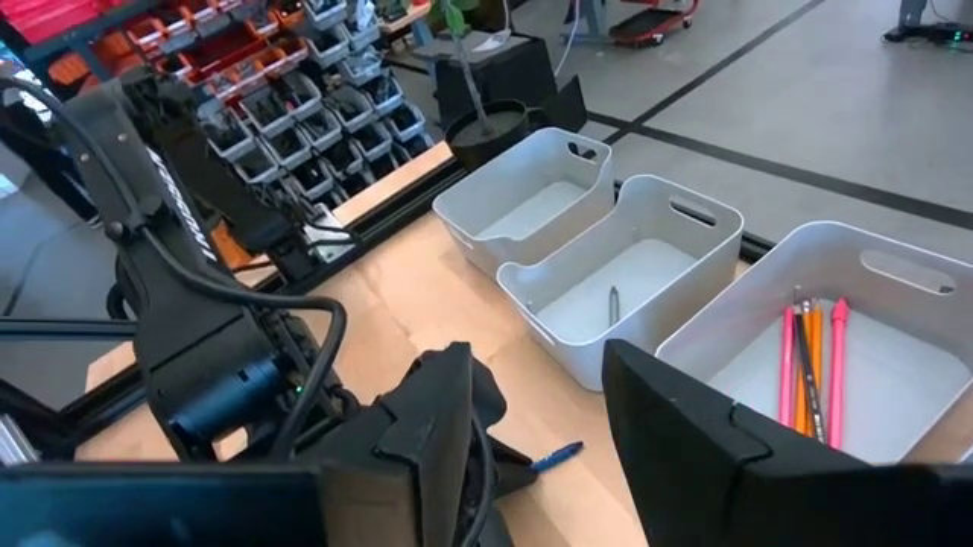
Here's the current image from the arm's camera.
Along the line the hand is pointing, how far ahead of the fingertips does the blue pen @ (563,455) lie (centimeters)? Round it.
23 centimeters

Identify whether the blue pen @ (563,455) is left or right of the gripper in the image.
right

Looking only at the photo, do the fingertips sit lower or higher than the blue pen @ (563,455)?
higher

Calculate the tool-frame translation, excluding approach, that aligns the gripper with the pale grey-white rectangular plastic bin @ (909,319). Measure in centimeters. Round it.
right: 30 centimeters; down: 10 centimeters

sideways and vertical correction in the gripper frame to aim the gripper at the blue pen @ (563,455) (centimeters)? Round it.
right: 5 centimeters; down: 22 centimeters

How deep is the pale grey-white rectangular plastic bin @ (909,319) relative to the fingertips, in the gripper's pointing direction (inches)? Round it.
9 inches

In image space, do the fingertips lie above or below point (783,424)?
above

